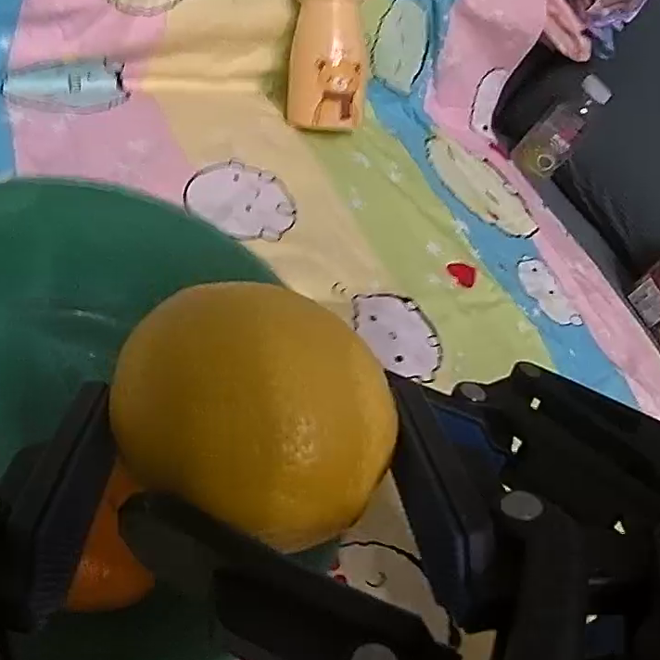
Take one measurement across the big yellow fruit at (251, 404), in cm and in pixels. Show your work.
Actual span ≈ 5.4 cm
Edge pixels: (124, 345), (385, 467)
Apparent span = √((385 − 124)² + (467 − 345)²) = 288 px
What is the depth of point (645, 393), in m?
0.45
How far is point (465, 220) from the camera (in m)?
0.51
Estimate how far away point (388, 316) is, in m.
0.36
